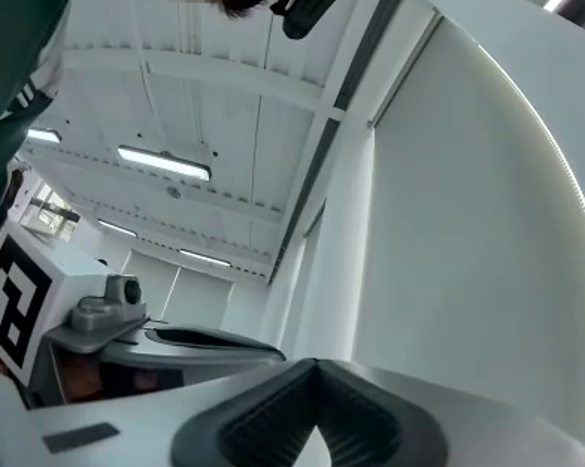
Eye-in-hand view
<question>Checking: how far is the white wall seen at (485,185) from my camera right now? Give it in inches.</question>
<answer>13.9</answer>
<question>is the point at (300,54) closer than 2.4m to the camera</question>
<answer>Yes.</answer>
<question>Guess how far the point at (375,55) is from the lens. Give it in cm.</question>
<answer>95.9</answer>
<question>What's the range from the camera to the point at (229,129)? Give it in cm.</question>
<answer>199.6</answer>
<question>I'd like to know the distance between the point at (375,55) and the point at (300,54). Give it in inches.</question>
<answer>22.2</answer>
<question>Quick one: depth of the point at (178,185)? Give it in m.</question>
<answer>2.935</answer>
